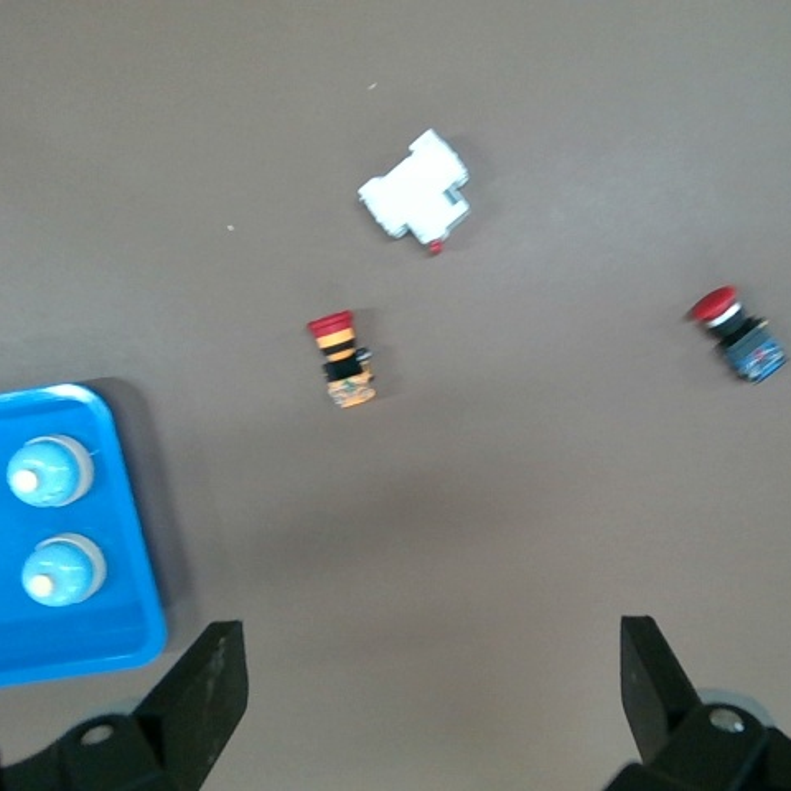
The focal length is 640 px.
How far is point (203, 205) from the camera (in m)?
0.537
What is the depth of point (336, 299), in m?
0.545
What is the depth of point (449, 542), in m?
0.574
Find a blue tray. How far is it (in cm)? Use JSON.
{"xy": [4, 638], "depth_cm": 60.3}
